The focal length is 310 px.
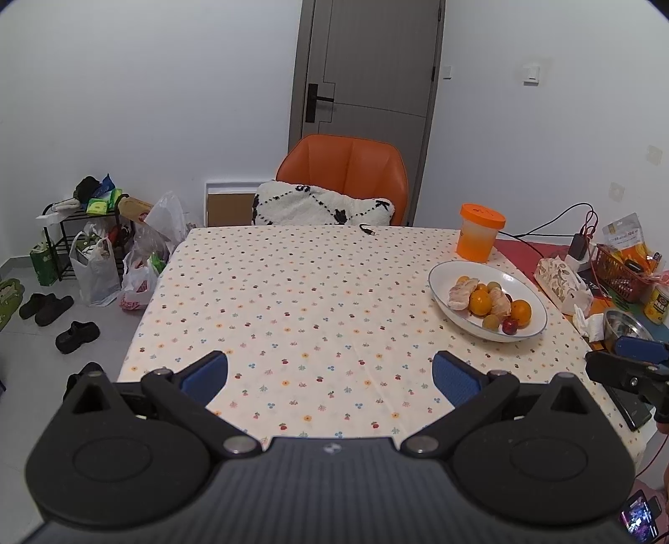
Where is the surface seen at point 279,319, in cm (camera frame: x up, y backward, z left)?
(-5.2, -39.9, 6.8)

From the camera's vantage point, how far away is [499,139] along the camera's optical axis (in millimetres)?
1173

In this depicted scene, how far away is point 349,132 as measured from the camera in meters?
1.683

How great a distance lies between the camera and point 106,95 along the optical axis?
3.947ft

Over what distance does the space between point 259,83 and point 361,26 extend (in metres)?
0.679

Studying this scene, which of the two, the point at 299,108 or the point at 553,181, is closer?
the point at 553,181

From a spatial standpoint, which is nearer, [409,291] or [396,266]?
[409,291]

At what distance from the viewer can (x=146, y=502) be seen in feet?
0.120

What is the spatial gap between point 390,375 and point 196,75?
1.767 meters

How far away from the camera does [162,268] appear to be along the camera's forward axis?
145.9 cm

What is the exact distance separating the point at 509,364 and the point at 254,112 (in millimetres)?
1695

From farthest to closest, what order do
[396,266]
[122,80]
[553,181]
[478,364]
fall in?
[122,80]
[553,181]
[396,266]
[478,364]

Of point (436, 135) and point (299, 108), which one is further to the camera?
point (436, 135)

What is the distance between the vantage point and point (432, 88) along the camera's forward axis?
1.597 m

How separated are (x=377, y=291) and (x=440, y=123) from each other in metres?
1.607

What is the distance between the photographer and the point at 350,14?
1.280 meters

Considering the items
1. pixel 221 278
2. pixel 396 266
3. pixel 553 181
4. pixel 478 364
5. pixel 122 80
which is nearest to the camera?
pixel 478 364

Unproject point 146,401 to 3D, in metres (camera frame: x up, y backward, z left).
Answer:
(-0.039, -0.080, 0.058)

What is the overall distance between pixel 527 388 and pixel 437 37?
211.2 cm

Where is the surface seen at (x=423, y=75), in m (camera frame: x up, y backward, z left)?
(1.252, -1.549, -0.564)

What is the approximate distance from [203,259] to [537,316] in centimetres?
56.0

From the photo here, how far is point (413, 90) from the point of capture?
1595 millimetres

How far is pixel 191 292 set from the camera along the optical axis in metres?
0.425
